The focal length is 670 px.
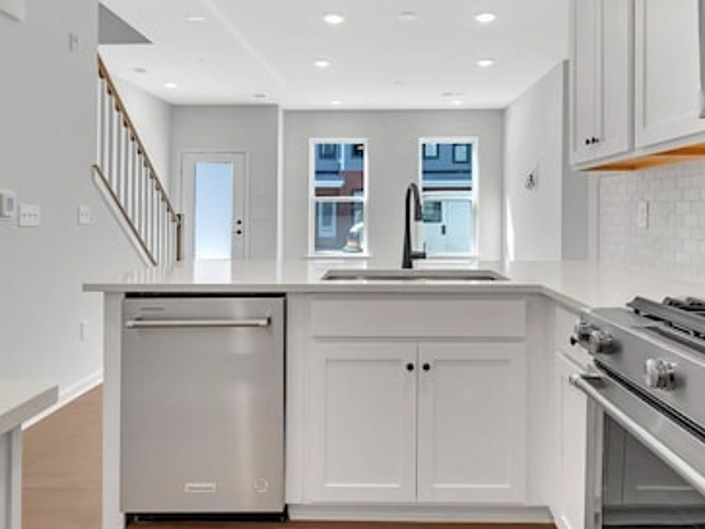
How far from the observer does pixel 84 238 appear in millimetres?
4407

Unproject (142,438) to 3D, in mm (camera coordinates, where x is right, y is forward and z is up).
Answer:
(-731, 2457, -610)

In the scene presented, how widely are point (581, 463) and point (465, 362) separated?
57cm

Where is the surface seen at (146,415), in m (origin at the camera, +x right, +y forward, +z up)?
(-0.72, 2.45, -0.53)

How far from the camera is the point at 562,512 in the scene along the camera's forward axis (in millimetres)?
2153

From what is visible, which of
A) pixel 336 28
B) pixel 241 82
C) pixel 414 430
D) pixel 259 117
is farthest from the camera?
pixel 259 117

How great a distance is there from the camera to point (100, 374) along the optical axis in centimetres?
475

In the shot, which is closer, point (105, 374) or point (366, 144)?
point (105, 374)

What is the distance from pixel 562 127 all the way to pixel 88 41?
13.5 ft

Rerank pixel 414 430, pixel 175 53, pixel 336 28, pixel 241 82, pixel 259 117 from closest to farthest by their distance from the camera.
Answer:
1. pixel 414 430
2. pixel 336 28
3. pixel 175 53
4. pixel 241 82
5. pixel 259 117

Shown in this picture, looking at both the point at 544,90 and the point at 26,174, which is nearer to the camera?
the point at 26,174

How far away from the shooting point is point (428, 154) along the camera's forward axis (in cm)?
924

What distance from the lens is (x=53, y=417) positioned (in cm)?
394

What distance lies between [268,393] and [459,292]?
76 cm

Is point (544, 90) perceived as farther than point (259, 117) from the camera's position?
No

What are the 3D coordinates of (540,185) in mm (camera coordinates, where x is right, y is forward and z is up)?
(2066, 7128, 861)

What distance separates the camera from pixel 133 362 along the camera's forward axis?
96.0 inches

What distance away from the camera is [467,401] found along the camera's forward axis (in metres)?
2.38

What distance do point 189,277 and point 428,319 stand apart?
92 cm

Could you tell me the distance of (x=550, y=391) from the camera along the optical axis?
2.27 meters

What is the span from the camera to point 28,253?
12.2 ft

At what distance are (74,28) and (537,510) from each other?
373cm

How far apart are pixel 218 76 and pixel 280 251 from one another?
112 inches
